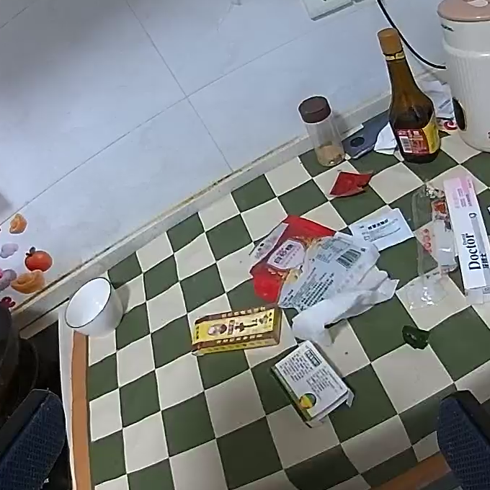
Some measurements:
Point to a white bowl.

(94, 306)

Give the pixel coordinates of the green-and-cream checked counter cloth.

(225, 469)

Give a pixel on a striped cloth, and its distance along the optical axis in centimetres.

This image doesn't seem to have a striped cloth in it.

